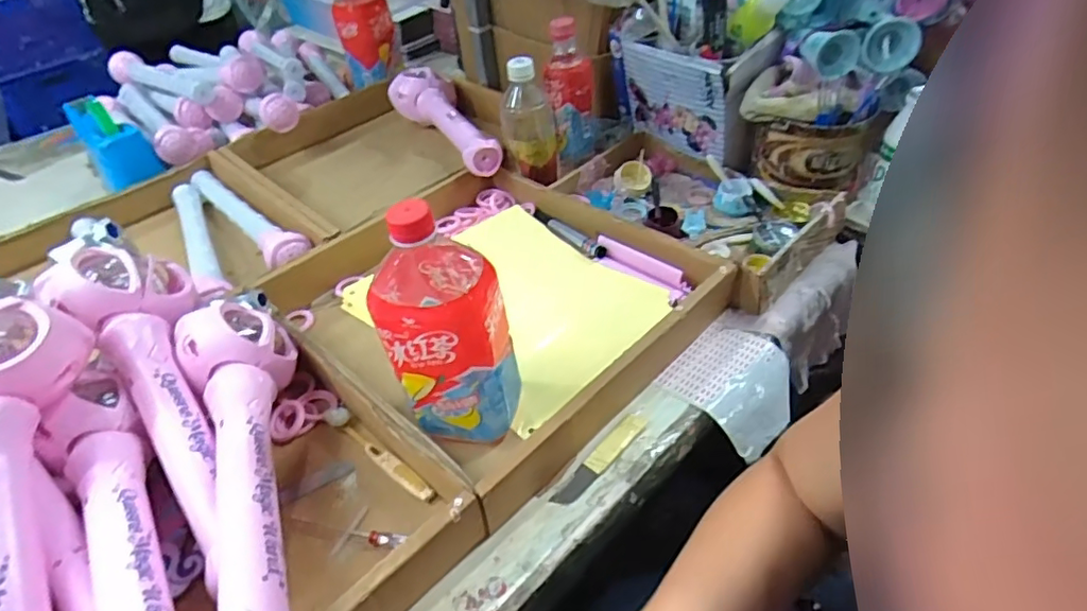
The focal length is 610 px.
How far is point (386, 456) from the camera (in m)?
0.518
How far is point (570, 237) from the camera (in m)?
0.730
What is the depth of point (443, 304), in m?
0.437
